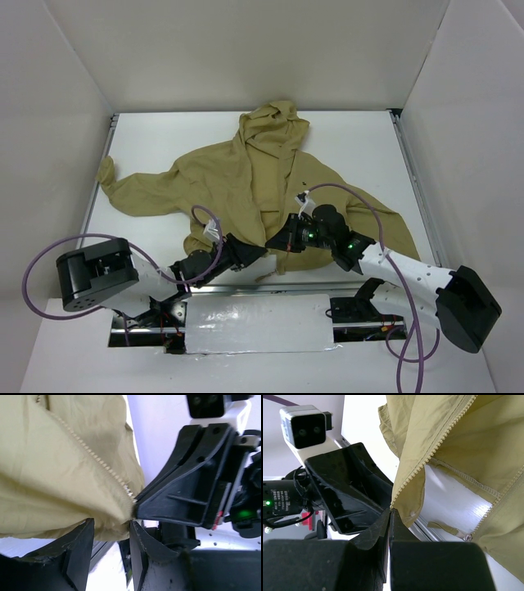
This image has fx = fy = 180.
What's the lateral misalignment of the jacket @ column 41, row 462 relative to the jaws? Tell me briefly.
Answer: Maybe 5.1 centimeters to the left.
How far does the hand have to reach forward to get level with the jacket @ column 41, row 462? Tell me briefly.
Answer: Something like 2.5 centimeters.
